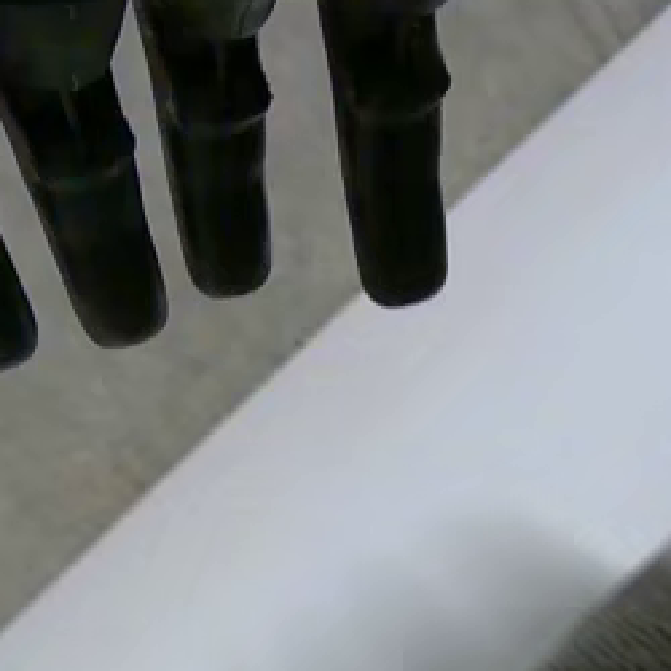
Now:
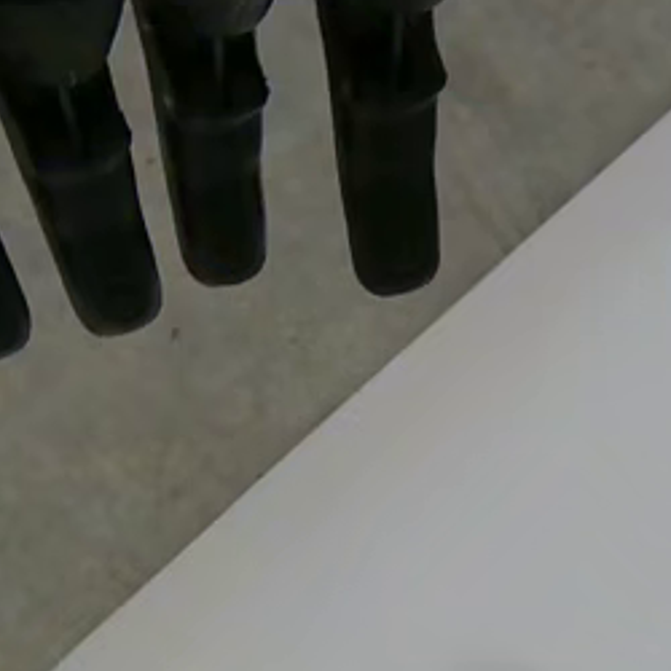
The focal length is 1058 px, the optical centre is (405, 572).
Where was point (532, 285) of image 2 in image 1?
[646, 90]
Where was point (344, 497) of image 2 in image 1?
[416, 358]
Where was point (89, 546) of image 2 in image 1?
[87, 433]
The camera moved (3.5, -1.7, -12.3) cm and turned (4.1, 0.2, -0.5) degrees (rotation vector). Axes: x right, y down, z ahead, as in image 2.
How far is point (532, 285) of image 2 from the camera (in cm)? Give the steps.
In image 1: (646, 90)
Lens distortion: small
With the camera's turn undone = (646, 90) rotated by (-4.1, -0.2, 0.5) degrees = (639, 181)
Parallax in x = 639 − 532 = 107 px
Pixels from centre = 639 − 405 = 234 px
Depth = (focal length × move right − pixels from centre × move ahead) / parallax = (1058 × 3.5 − 234 × (-12.3)) / 107 = (3703 − (-2878.2)) / 107 = 6581.2 / 107 = 61.5 cm
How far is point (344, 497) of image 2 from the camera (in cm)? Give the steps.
In image 1: (416, 358)
Lens distortion: small
With the camera's turn undone = (416, 358) rotated by (-4.1, -0.2, 0.5) degrees = (414, 436)
Parallax in x = 414 − 344 = 70 px
Pixels from centre = 414 − 405 = 9 px
Depth = (focal length × move right − pixels from centre × move ahead) / parallax = (1058 × 3.5 − 9 × (-12.3)) / 70 = (3703 − (-110.7)) / 70 = 3813.7 / 70 = 54.5 cm
